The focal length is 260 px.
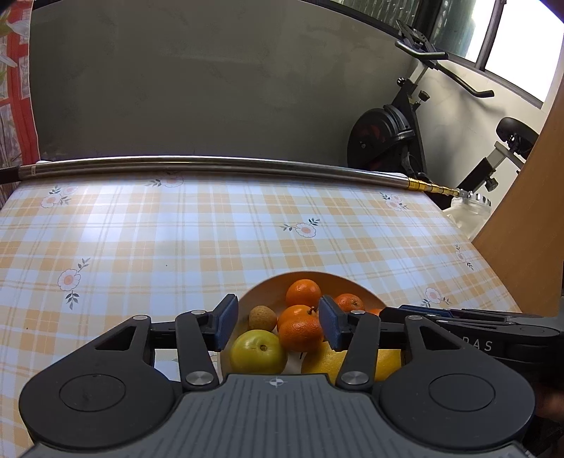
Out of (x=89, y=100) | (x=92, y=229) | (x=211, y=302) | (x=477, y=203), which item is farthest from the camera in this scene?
(x=89, y=100)

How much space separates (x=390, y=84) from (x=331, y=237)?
1479 mm

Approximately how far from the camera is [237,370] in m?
0.183

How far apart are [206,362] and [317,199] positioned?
1.312ft

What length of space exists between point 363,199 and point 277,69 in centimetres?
105.4

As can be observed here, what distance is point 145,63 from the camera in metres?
0.955

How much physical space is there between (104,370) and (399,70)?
1803mm

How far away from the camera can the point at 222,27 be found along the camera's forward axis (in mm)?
936

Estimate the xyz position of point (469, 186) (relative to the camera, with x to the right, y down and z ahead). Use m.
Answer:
(0.700, -0.186, 0.759)

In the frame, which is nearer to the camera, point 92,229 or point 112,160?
point 92,229

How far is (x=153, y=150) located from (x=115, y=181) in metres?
1.102

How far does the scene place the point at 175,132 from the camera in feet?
4.170

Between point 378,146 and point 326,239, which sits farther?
point 378,146

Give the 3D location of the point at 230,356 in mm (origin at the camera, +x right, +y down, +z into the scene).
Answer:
(-37, 94, 193)

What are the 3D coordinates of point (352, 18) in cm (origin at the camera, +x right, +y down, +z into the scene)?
(40.4, -117.3, 100.1)

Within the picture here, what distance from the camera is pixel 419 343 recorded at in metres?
0.071

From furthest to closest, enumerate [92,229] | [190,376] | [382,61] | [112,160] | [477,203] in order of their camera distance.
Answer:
[382,61] → [477,203] → [112,160] → [92,229] → [190,376]

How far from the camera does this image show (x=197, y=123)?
1.269 m

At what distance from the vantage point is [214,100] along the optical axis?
120.5 cm

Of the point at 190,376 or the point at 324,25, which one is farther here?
the point at 324,25

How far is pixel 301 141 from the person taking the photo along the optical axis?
1505mm

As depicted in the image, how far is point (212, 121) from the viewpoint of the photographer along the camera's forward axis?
1.289m

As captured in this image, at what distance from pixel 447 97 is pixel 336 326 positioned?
4.897 ft
